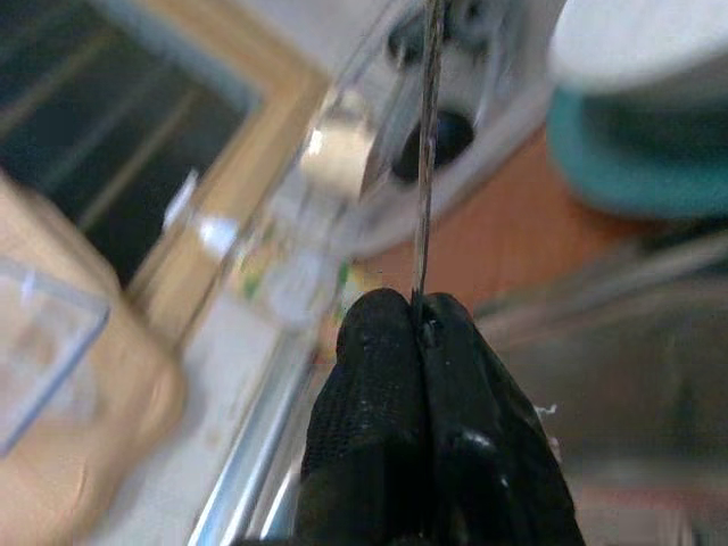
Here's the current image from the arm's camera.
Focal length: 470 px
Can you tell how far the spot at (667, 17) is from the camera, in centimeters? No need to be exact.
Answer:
20 centimeters
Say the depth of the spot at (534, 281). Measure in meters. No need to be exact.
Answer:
0.24 meters
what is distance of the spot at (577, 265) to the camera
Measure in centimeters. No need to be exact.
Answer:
22 centimeters
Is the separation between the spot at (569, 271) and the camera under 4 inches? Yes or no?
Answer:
no
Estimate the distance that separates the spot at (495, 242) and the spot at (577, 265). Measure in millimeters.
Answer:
78 millimeters
